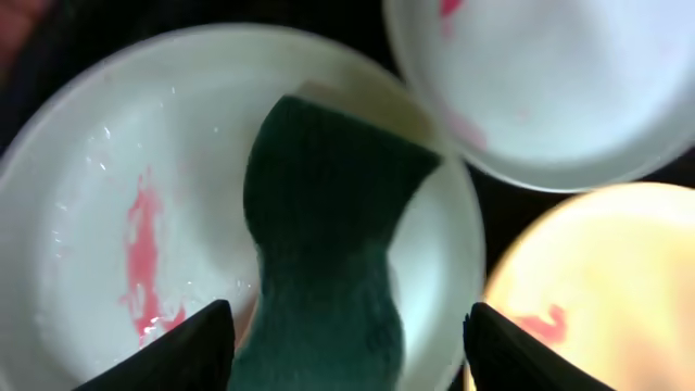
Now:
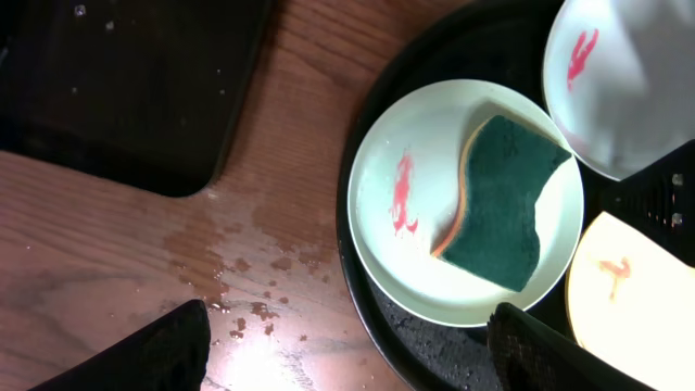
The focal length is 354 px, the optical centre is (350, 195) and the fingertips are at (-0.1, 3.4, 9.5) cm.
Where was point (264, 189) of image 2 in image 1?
out of view
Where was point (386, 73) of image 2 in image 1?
[52, 15]
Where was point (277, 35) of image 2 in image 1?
out of view
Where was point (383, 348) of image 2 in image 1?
out of view
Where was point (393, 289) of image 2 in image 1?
out of view
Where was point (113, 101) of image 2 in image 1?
out of view
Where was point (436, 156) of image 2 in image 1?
[211, 186]
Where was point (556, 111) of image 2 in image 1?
[416, 78]
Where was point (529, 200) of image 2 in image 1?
[373, 250]
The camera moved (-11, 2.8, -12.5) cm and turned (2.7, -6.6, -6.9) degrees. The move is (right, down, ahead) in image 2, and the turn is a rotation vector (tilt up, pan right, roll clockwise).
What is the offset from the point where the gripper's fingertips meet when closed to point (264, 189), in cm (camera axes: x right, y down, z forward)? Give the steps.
Same point in image 1: out of view, so can't triangulate
Depth by eye ≈ 27.3 cm
Right of the camera = (x - centre x) · depth / focal length = (264 - 350) · 27.3 / 354 = -6.6 cm
Down from the camera = (y - centre y) · depth / focal length = (189 - 195) · 27.3 / 354 = -0.5 cm
Offset = (right, down, depth) - fingertips = (-6.6, -0.5, 27.3) - (-0.1, 3.4, 9.5) = (-6.5, -3.9, 17.8) cm
If I closed now, would that point be between the fingertips? no
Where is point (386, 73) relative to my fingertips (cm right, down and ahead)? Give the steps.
Same point in image 1: (52, 15)
Lens distortion: small
Corrected for the turn = (52, 15) rotated by (-2.7, 6.6, 6.9) degrees = (141, 20)
Disparity in x = 141 - 386 = -245 px
Pixels from centre = 141 - 350 = -209 px
Depth = (focal length · move right - pixels from centre · move ahead) / disparity = (354 · (-11) - (-209) · (-12.5)) / (-245) = (-3894 - 2612.5) / (-245) = -6506.5 / (-245) = 26.6 cm
Right of the camera = (x - centre x) · depth / focal length = (386 - 350) · 26.6 / 354 = 2.7 cm
Down from the camera = (y - centre y) · depth / focal length = (73 - 195) · 26.6 / 354 = -9.2 cm
Offset = (right, down, depth) - fingertips = (2.7, -9.2, 26.6) - (-0.1, 3.4, 9.5) = (2.8, -12.6, 17.1) cm
If I closed now, would that point be between the fingertips? no
